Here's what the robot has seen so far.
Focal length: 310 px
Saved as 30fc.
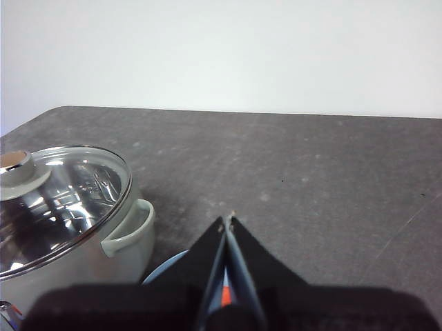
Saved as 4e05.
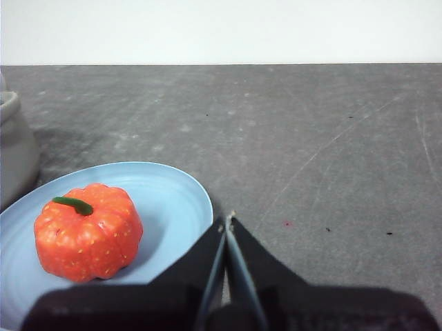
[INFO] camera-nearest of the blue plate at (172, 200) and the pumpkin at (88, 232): the pumpkin
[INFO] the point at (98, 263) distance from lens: 23 centimetres
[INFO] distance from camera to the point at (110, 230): 23 centimetres
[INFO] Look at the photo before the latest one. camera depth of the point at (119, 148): 72 centimetres
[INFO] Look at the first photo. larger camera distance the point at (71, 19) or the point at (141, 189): the point at (71, 19)
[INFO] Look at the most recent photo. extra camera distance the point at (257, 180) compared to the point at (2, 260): 9 centimetres
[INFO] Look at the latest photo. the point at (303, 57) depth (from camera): 70 centimetres
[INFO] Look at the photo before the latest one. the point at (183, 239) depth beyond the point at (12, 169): 13 centimetres
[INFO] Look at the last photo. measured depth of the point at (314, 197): 32 centimetres
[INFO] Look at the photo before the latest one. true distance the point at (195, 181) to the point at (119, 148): 24 centimetres
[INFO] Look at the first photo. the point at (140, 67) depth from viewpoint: 84 centimetres
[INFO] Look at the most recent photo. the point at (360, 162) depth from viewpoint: 37 centimetres
